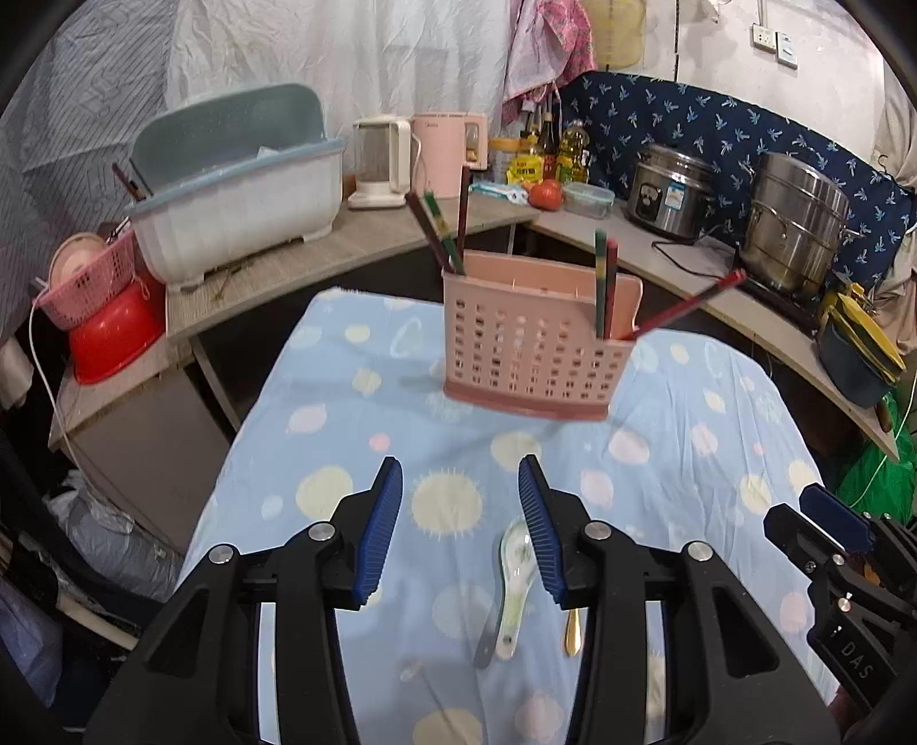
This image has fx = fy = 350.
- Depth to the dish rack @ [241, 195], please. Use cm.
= 42.5
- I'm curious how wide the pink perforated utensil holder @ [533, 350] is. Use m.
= 0.180
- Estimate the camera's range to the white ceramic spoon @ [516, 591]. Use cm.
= 22.8
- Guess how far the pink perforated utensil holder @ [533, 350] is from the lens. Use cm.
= 32.2
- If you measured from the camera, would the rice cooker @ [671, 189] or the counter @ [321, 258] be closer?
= counter
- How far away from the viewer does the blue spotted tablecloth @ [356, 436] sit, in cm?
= 33.5
